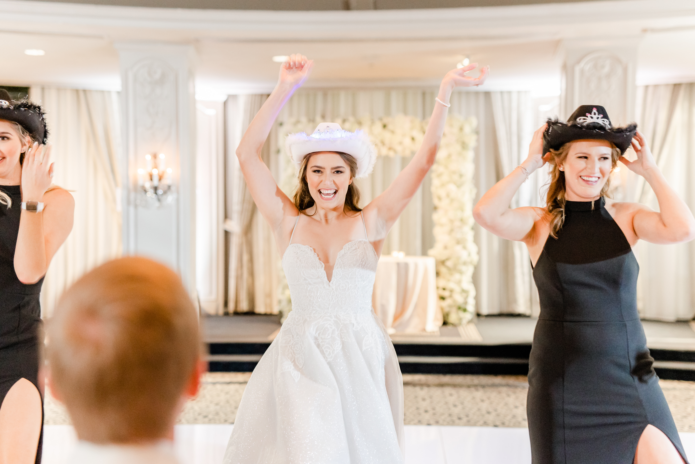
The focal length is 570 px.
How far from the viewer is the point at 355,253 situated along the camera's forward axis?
2455 millimetres

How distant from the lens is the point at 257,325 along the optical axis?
25.5ft

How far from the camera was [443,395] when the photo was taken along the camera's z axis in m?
5.30

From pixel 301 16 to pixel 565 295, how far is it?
4.30 meters

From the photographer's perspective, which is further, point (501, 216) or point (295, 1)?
point (295, 1)

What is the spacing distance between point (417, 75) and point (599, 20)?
2.90m

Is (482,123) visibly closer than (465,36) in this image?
No

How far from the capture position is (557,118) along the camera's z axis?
2354 mm

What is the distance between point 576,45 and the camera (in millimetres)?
5719

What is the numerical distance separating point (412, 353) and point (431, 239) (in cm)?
283

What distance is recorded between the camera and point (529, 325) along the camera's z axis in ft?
25.5

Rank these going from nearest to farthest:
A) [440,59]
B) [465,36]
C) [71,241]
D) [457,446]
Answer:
1. [457,446]
2. [465,36]
3. [440,59]
4. [71,241]

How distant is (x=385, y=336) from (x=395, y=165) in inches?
251

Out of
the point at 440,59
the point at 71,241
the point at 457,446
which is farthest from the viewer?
the point at 71,241

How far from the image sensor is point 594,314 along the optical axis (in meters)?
2.15

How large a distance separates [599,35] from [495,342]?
11.0 feet

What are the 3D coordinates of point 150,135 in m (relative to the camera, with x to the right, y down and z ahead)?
(-2.06, -1.01, 5.93)

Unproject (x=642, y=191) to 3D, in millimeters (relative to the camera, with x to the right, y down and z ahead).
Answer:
(4214, -583, 8070)

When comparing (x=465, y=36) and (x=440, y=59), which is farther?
(x=440, y=59)

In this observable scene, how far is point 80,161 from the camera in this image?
27.4ft

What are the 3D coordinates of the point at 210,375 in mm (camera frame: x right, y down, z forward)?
(-1456, 1522, 5992)

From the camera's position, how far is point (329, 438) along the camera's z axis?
2.12 meters

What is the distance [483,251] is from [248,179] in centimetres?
663
